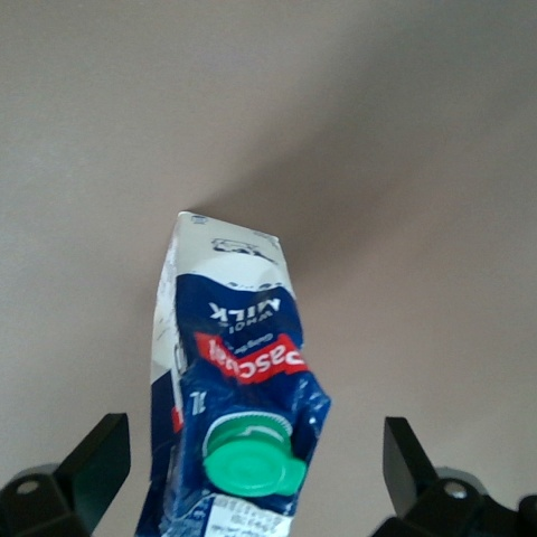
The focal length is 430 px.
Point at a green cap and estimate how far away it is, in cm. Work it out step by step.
Location: (250, 461)
Edge pixels: (204, 454), (292, 454)
Span in the image = 292 - 204 = 88 px
Actual span ≈ 3.1 cm
Depth = focal length * actual span / span in the image = 430 * 3.1 / 88 = 15.1 cm
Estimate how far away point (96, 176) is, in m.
0.288
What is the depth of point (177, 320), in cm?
18.6
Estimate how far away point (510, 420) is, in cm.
45.5
